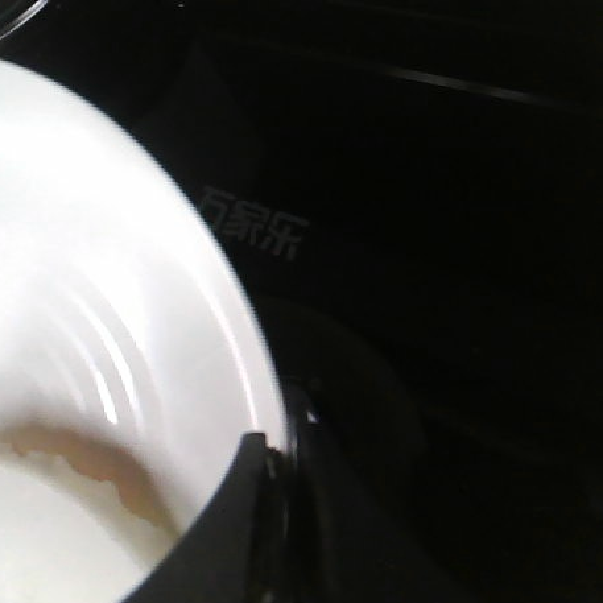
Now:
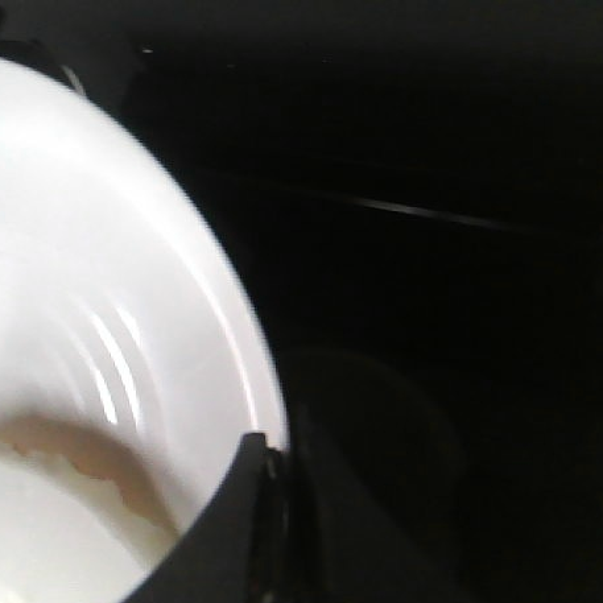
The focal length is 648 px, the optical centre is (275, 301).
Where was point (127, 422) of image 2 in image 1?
moved
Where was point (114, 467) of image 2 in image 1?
moved
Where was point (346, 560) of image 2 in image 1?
on the gripper
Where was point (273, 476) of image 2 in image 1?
on the gripper
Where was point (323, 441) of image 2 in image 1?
on the gripper
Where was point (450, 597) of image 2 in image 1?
on the gripper
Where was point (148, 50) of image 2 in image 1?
out of view
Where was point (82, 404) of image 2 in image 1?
moved
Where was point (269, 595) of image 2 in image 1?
on the gripper
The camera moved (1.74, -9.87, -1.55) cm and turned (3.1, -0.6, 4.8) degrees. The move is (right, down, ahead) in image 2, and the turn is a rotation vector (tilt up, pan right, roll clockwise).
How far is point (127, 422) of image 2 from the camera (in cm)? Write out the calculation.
Same point in image 1: it moved, so can't triangulate
Estimated depth ≈ 13.6 cm
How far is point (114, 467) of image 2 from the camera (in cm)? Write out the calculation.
Same point in image 1: it moved, so can't triangulate
Estimated depth ≈ 13.6 cm
